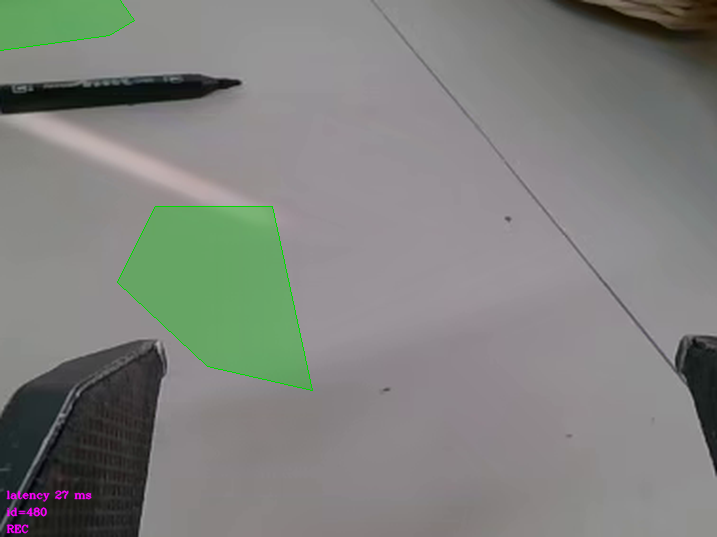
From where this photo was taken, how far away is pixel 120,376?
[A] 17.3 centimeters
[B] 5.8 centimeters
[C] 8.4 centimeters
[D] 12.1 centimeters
C
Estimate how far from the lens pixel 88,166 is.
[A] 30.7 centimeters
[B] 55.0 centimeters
A
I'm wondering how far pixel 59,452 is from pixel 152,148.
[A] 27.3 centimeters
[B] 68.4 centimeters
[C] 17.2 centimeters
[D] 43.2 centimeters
A
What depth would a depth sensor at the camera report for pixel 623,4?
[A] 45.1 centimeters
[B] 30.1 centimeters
A
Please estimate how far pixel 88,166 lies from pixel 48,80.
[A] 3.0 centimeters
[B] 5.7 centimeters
B
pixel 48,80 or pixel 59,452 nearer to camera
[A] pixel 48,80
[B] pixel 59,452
B
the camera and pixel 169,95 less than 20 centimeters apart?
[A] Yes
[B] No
B
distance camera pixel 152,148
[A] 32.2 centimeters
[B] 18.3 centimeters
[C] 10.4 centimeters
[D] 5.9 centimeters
A
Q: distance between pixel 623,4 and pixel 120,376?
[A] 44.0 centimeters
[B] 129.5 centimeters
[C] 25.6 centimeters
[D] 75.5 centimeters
A
